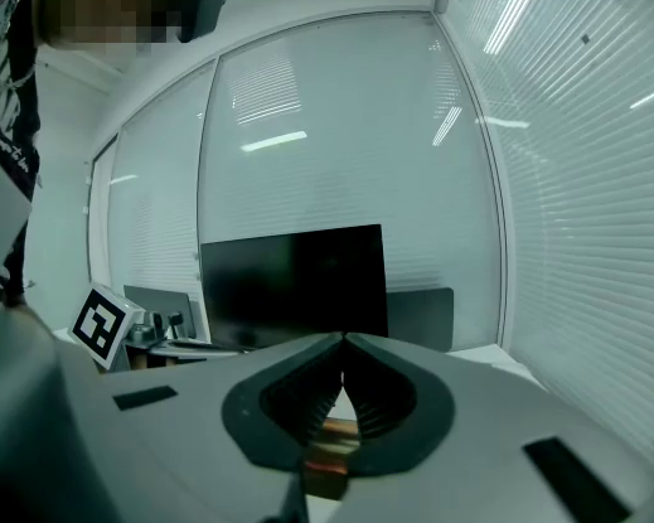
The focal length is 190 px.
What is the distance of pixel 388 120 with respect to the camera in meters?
0.574

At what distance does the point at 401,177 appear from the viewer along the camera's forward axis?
59.2 cm

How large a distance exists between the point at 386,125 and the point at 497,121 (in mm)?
439

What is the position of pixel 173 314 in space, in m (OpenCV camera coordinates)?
(-0.625, 0.226, 0.662)

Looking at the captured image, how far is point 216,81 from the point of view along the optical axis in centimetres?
74.1

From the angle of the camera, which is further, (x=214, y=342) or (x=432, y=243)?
(x=214, y=342)

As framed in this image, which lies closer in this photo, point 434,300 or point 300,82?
point 434,300

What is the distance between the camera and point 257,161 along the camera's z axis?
714 millimetres

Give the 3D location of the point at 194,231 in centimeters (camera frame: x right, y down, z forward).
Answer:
(-64.5, -13.4, 82.4)

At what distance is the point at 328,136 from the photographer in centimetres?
63.5

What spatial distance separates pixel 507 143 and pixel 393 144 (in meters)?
0.437

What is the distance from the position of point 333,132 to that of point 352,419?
2.993 ft

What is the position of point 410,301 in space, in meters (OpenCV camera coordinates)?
(0.270, 0.136, 0.588)

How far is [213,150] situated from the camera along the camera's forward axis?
2.515 ft

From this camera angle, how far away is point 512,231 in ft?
1.593

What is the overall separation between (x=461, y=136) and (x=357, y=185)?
1.477 ft

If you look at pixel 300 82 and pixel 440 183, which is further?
pixel 300 82

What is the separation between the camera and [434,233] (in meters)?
0.588

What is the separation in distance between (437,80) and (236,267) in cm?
106.3

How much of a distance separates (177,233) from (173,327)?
488mm

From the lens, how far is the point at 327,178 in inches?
25.72
